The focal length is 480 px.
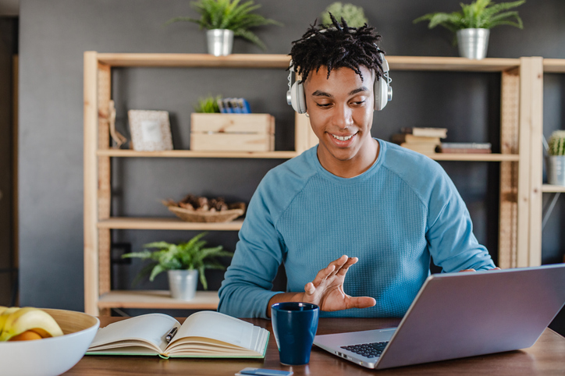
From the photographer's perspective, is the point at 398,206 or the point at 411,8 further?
the point at 411,8

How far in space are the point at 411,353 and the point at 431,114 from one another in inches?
88.2

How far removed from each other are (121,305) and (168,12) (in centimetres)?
162

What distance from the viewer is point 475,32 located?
2420 millimetres

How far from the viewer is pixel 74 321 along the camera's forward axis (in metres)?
0.78

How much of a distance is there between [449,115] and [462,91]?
0.49 feet

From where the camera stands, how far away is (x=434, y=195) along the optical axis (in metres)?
1.31

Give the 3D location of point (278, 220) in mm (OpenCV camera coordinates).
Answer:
(-10, 90, 1340)

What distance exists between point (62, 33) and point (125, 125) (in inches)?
24.0

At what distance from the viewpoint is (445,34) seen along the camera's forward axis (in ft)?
8.93

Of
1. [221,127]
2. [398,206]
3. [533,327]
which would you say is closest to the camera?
[533,327]

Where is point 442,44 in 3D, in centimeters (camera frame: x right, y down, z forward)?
(90, -81, 272)

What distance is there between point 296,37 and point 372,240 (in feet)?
5.75

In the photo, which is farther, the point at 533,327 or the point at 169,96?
the point at 169,96

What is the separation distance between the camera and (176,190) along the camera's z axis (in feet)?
9.09

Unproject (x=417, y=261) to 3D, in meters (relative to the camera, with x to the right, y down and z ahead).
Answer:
(0.37, 0.20, 1.31)

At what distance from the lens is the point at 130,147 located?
9.02 feet

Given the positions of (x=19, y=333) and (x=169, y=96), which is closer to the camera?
(x=19, y=333)

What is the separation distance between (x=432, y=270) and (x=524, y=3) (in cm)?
159

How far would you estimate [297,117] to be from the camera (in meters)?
2.45

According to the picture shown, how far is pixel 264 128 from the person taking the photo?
96.5 inches

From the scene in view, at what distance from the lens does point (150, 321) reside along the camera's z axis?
0.89 meters

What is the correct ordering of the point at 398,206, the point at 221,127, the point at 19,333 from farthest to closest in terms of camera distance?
the point at 221,127
the point at 398,206
the point at 19,333
